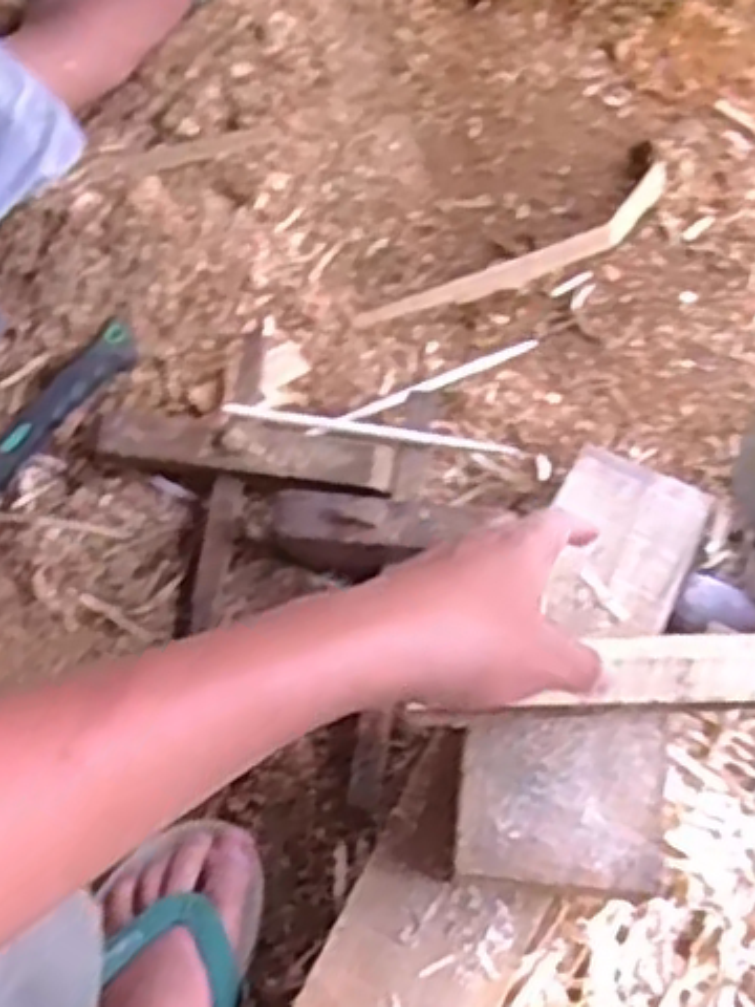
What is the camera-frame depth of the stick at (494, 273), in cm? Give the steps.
Edges: (355, 328), (666, 167)
Actual size parallel to the image plane ≈ 25.3 cm
Apparent size = √((666 - 355)² + (328 - 167)²) = 350 px
Focal length ≈ 1210 px
Distance = focal length × actual size / apparent size = 1210 × 25.3 / 350 = 87.5 cm
